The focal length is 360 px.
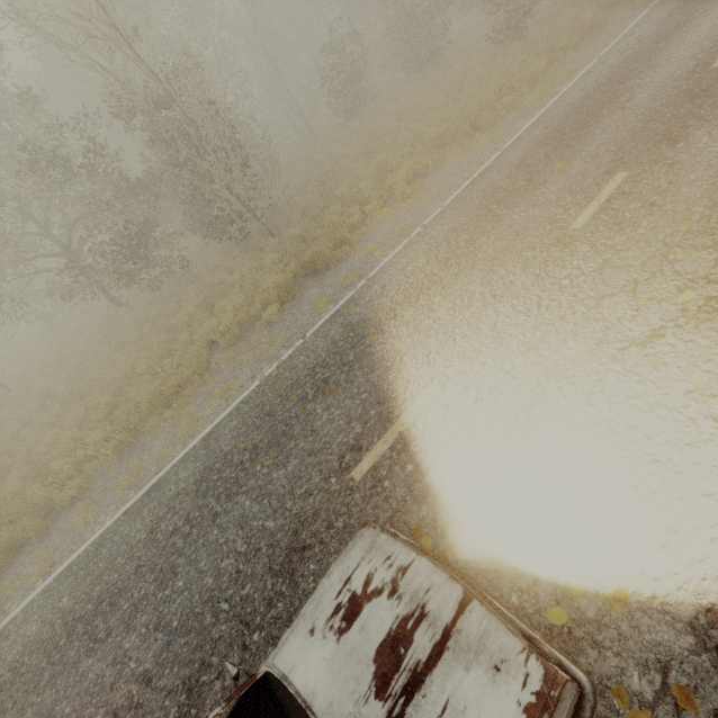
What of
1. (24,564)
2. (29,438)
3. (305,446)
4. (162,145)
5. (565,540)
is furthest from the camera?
(162,145)

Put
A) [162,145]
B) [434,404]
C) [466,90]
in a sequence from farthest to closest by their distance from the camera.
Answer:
[466,90], [162,145], [434,404]

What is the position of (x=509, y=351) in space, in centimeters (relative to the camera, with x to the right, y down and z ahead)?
(190, -9, 455)

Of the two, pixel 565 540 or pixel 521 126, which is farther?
pixel 521 126

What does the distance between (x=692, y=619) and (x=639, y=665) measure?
47 cm

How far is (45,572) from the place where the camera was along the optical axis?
6586mm

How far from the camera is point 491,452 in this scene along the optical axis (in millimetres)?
3775

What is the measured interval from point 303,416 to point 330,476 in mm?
1340

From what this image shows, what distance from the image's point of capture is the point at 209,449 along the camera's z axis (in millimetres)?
6392

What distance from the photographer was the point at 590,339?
4.13 metres

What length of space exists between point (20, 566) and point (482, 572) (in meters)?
9.06

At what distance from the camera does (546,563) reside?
116 inches

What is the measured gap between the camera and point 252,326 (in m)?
9.66

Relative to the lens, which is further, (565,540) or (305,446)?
(305,446)

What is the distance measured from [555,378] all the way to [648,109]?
21.9ft

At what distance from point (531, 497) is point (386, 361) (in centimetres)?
283

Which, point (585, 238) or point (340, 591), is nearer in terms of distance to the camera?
point (340, 591)

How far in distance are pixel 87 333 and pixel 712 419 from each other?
22573 millimetres

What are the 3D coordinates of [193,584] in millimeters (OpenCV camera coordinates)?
(-2057, 2795, 4467)

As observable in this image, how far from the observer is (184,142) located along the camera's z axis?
1284cm

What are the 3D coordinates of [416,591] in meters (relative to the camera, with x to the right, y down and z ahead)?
(0.38, 1.54, 2.38)

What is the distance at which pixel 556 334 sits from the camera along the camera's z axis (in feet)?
14.4

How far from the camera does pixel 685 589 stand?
8.21ft
